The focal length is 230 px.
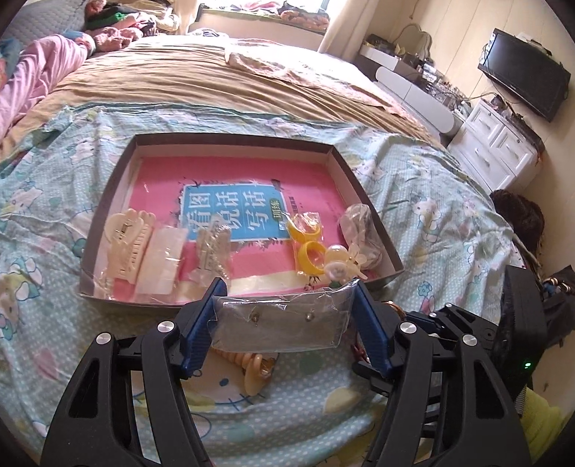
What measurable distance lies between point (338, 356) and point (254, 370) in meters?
0.081

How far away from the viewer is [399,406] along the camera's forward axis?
0.042 m

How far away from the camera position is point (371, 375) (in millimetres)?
148

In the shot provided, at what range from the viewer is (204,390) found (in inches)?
5.36

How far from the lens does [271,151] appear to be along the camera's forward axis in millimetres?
320

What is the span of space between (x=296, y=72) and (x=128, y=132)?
612mm

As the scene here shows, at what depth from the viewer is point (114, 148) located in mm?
258

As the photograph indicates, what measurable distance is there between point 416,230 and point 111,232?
0.382m

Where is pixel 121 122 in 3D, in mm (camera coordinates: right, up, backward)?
(-309, 203, -302)

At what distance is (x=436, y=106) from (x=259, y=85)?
1.488 meters

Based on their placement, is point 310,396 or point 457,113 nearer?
point 310,396

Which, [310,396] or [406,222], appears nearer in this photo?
[310,396]

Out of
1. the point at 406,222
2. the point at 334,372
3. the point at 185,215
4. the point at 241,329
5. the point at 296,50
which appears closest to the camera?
the point at 241,329

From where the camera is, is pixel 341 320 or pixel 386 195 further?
pixel 386 195

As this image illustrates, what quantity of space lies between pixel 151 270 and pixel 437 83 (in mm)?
2347

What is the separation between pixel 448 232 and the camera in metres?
0.348

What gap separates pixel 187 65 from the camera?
55.1cm

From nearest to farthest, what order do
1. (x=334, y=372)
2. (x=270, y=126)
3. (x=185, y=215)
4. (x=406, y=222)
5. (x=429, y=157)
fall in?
(x=334, y=372) < (x=185, y=215) < (x=406, y=222) < (x=270, y=126) < (x=429, y=157)

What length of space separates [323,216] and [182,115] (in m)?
0.323

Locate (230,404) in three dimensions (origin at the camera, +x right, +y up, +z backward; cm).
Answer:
(-4.2, -13.0, -13.3)

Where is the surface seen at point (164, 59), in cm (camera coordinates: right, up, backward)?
(-46.6, 65.5, -58.3)

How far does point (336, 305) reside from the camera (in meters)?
0.109

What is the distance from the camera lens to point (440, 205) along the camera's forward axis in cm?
39.2
